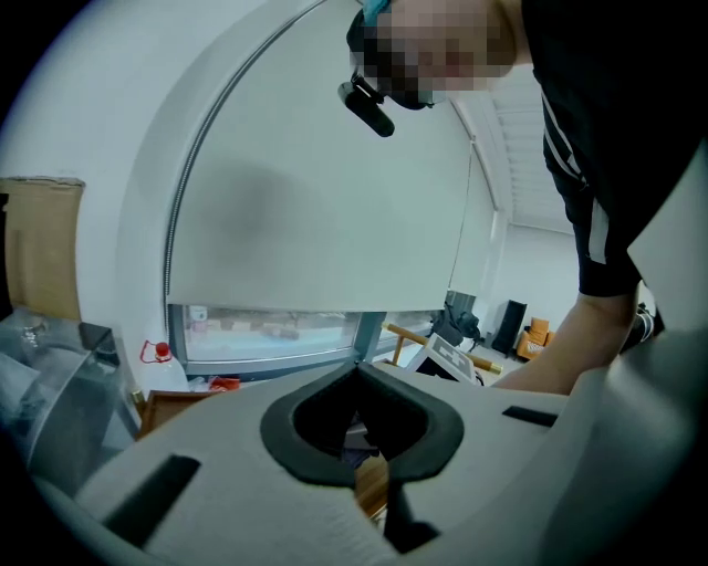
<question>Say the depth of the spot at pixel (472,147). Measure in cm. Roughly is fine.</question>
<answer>About 141 cm.</answer>
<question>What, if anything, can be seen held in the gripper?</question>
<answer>Nothing can clearly be seen held in the gripper.</answer>
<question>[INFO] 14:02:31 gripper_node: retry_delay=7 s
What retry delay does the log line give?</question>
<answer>The log line gives a retry delay of 7 s.</answer>
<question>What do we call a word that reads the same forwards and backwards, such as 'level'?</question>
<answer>A word that reads the same in both directions is called a palindrome.</answer>
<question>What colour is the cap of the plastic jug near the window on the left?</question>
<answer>Red.</answer>
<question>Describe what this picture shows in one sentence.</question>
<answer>A wide-angle view from a pale gripper with black pads shows a person in a dark top leaning over it in a white room, with a large pale blind partly lowered over a window.</answer>
